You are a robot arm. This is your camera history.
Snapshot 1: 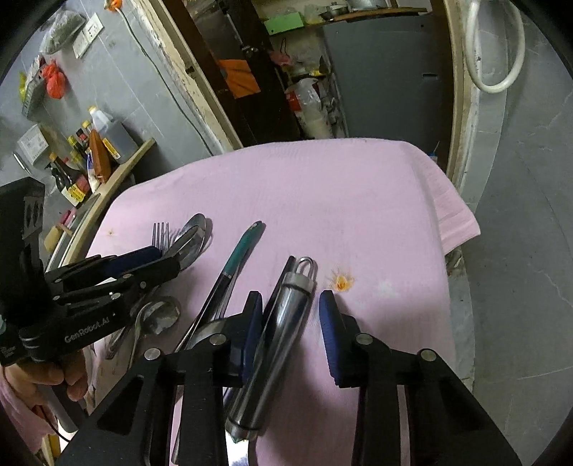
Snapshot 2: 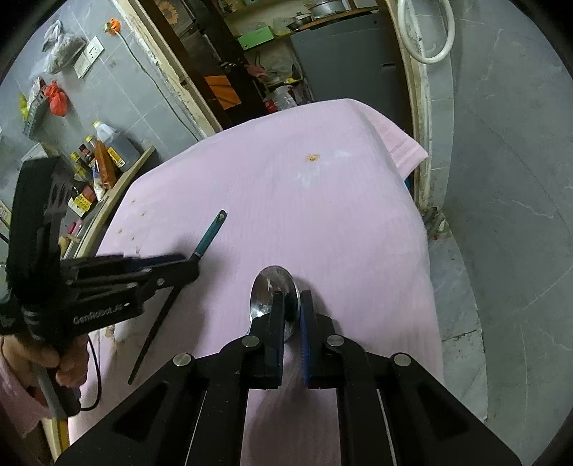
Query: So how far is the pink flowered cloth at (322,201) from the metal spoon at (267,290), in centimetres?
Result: Measured point to point, the pink flowered cloth at (322,201) and the metal spoon at (267,290) are 8.1 cm apart.
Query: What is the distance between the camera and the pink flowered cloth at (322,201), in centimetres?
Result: From the viewpoint of this photo, the pink flowered cloth at (322,201) is 16.3 cm away.
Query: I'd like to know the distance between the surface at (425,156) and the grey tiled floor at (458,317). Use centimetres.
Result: A string stretched from the surface at (425,156) to the grey tiled floor at (458,317) would measure 67.8 cm.
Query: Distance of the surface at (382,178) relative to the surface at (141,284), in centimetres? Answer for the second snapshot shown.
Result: Measured in 3D, the distance from the surface at (141,284) to the surface at (382,178) is 18.7 cm.
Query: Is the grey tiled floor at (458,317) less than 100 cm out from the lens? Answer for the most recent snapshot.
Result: yes
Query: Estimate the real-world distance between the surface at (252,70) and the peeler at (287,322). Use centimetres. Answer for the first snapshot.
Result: The real-world distance between the surface at (252,70) and the peeler at (287,322) is approximately 133.4 cm.
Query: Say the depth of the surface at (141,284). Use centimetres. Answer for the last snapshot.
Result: From where the picture was taken, the surface at (141,284) is about 11.9 cm away.
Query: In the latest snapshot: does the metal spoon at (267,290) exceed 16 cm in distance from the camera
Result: no
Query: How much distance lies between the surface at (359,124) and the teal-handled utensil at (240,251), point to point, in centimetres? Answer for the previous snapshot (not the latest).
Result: The actual distance between the surface at (359,124) and the teal-handled utensil at (240,251) is close to 87.6 cm.
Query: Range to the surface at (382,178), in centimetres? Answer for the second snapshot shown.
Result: The distance from the camera to the surface at (382,178) comes out to 15.3 cm.
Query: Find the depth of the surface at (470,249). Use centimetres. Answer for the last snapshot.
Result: The camera sees the surface at (470,249) at a depth of 63.6 cm.
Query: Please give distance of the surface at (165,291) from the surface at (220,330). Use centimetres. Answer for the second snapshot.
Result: Between the surface at (165,291) and the surface at (220,330), the distance is 8.0 cm.
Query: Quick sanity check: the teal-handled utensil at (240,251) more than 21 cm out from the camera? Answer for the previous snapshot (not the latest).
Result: no
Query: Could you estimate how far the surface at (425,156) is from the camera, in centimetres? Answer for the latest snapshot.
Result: The surface at (425,156) has a depth from the camera of 29.0 cm.
